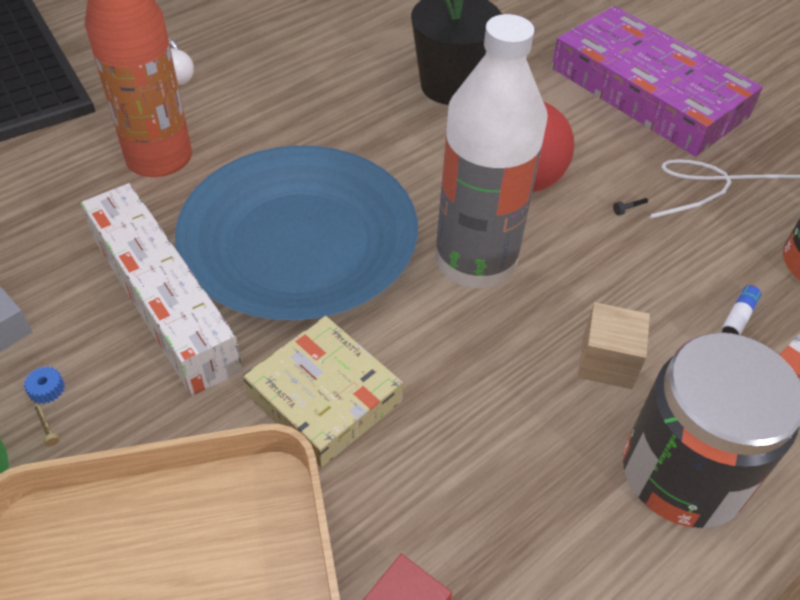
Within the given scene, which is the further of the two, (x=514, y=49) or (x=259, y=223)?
(x=259, y=223)

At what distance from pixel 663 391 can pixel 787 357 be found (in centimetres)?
14.0

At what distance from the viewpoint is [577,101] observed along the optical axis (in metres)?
0.829

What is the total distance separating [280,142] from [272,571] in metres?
0.407

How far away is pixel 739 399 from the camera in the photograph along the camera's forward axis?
1.584ft

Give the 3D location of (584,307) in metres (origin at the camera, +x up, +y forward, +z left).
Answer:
(-0.006, 0.664, -0.146)

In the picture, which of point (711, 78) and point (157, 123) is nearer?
point (157, 123)

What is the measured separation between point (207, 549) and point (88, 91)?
0.496 metres

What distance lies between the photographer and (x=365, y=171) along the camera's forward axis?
28.64 inches

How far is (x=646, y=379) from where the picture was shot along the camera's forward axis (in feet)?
2.041

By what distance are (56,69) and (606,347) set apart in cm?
58.3

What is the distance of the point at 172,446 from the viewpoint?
54.1cm

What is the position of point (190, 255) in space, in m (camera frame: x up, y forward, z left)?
(0.035, 0.660, 0.165)

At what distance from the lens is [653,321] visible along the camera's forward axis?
0.657 m

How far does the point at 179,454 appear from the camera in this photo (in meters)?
0.550

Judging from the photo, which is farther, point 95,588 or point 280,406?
point 280,406

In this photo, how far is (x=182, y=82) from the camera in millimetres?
814
